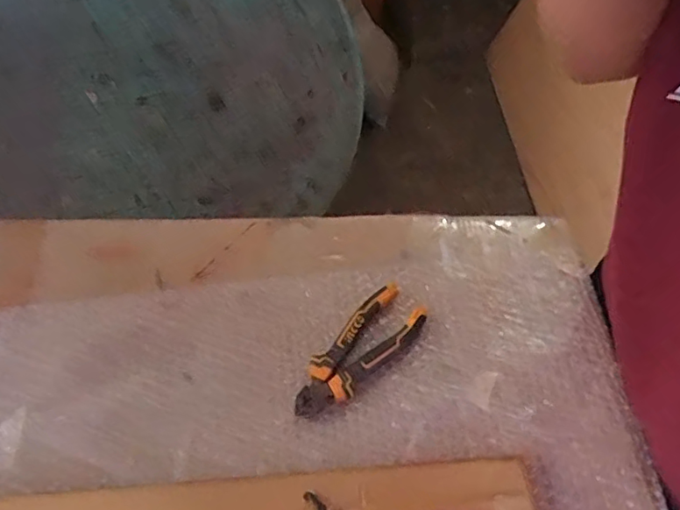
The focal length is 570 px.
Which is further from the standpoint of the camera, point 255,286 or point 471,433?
point 255,286

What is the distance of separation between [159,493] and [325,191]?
965mm

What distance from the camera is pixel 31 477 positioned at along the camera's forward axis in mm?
470

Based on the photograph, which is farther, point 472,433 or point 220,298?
point 220,298

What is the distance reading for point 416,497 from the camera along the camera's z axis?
1.476ft

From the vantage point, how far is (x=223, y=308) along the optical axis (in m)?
0.55

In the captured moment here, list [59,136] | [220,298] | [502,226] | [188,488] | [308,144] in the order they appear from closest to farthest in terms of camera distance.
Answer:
[188,488], [220,298], [502,226], [59,136], [308,144]

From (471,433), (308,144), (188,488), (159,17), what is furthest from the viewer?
(308,144)

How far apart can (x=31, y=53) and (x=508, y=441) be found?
3.308ft

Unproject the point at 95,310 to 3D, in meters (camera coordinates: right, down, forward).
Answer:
(-0.229, 0.052, 0.542)

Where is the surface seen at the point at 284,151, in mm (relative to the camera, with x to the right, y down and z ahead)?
(-119, -222, 1231)

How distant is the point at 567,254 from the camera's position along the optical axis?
0.59m

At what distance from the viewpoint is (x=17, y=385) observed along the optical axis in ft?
1.67

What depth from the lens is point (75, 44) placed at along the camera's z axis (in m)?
1.02

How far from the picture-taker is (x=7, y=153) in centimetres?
111.6

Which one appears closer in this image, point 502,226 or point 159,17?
point 502,226

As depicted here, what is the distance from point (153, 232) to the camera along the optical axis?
1.977 ft

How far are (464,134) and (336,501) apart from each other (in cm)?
151.3

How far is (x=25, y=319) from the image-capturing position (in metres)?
0.54

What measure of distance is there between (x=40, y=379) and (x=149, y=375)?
3.74 inches

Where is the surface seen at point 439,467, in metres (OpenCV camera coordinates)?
(0.081, 0.173, 0.466)

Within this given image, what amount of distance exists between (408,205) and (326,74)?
1.751ft
